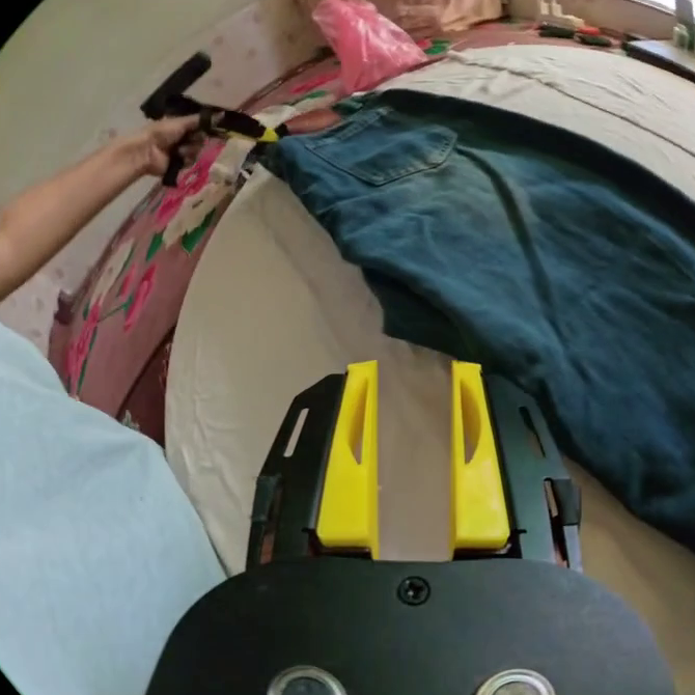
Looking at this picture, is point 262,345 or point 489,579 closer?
point 489,579

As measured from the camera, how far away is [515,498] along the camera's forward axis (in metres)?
0.057

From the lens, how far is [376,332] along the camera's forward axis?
0.234 metres

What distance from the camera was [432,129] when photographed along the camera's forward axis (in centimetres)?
31.7

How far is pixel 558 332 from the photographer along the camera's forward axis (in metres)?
0.166

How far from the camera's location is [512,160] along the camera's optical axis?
243mm

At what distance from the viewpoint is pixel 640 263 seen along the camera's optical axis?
15.0 cm

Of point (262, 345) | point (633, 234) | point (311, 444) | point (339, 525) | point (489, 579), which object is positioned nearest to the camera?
point (489, 579)

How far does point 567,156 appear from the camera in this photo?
0.215 metres

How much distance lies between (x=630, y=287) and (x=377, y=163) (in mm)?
300

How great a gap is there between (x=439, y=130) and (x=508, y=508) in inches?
16.63

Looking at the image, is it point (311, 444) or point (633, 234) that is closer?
point (311, 444)

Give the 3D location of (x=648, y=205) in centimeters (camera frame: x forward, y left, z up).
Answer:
(15.8, -27.8, 14.9)

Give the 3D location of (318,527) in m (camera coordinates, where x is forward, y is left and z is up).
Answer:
(0.062, 0.009, -0.042)

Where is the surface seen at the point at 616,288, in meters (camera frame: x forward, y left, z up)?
(0.157, -0.203, 0.051)

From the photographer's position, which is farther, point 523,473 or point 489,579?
point 523,473

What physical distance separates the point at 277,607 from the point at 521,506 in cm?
5.9

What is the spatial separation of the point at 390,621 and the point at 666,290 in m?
0.275

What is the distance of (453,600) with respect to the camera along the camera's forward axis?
37 millimetres

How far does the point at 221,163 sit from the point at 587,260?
0.842 m

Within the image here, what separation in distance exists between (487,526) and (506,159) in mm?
344

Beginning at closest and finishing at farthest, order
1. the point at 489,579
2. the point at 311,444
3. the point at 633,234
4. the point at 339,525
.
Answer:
the point at 489,579, the point at 339,525, the point at 311,444, the point at 633,234

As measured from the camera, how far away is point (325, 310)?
268mm
